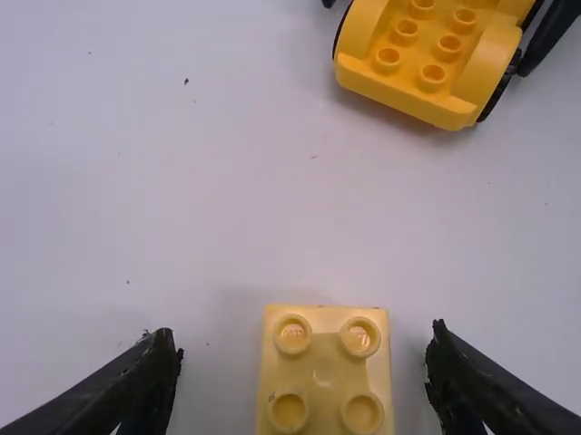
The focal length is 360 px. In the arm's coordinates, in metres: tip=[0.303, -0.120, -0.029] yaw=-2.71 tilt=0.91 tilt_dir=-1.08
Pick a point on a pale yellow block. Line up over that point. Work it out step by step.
Pale yellow block: at (326, 372)
Spot straight below the gripper: (300, 349)
Error right in the picture ≈ 0.007 m
Error up in the picture ≈ -0.006 m
Picture right, in the arm's axes = (cos(yaw), sin(yaw)) = (cos(-2.71), sin(-2.71)) = (-0.908, -0.418)
Picture up, in the arm's axes = (-sin(yaw), cos(yaw)) = (0.418, -0.908)
Move = error right · picture right + error up · picture up = 0.007 · (-0.908, -0.418) + (-0.006) · (0.418, -0.908) = (-0.009, 0.003) m
Target = tip + move = (0.303, -0.120) + (-0.009, 0.003) = (0.294, -0.117) m
Length of the move = √((-0.009)² + 0.003²) = 0.009 m
Lined up already (within 0.02 m)? 0.009 < 0.02, so yes
